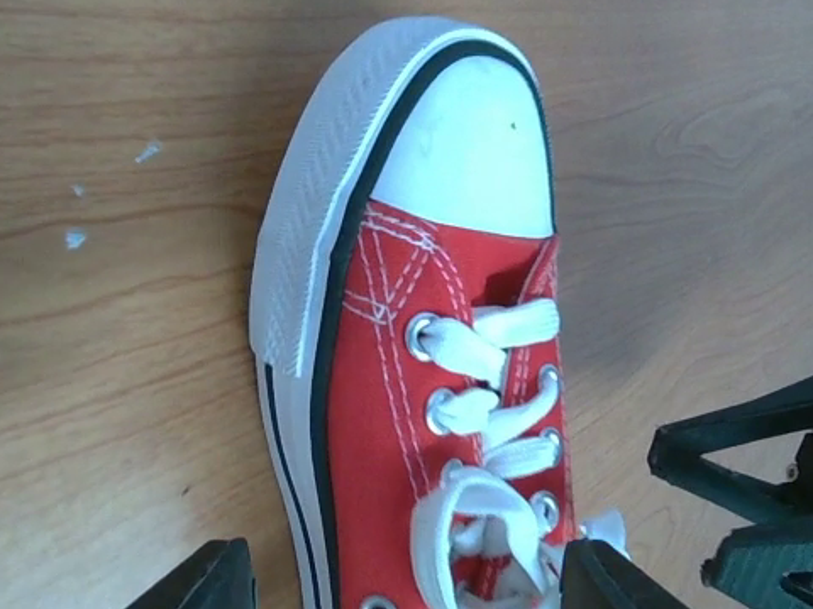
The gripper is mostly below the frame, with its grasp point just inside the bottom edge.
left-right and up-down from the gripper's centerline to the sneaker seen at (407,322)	left: 0 centimeters; up: 2 centimeters
